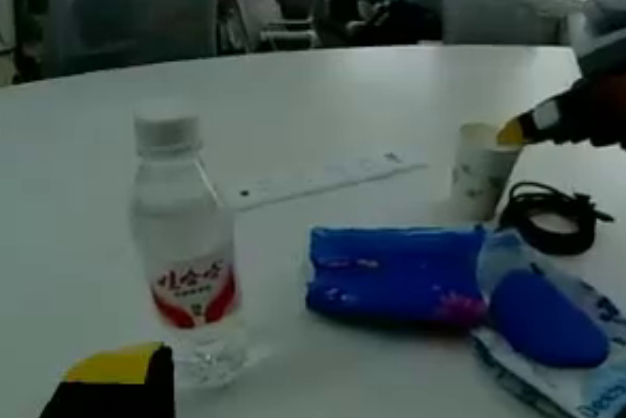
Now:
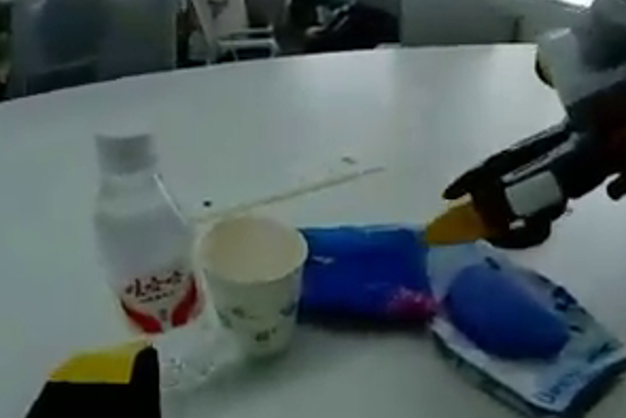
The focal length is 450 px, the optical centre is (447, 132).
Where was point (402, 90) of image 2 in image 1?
[445, 87]
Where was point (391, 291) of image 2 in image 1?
[439, 296]
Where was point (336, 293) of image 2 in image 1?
[379, 296]
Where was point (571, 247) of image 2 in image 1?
[618, 258]
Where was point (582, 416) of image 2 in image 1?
out of view
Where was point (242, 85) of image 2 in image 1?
[284, 76]
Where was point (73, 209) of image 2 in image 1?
[104, 192]
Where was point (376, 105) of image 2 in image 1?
[420, 101]
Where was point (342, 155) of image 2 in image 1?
[385, 151]
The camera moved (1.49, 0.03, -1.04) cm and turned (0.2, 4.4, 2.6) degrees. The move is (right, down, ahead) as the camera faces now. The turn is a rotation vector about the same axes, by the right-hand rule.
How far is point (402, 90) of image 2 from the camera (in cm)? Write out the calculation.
Match in image 1: (445, 87)
Lens distortion: small
With the camera's turn undone = (445, 87) rotated by (-0.2, -4.4, -2.6) degrees = (408, 89)
Shift in x = 408 − 402 = 6 px, too small to triangulate
Estimated depth ≈ 81.0 cm
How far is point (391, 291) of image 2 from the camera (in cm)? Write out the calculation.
Match in image 1: (439, 296)
Lens distortion: too large to triangulate
Estimated depth ≈ 33.0 cm
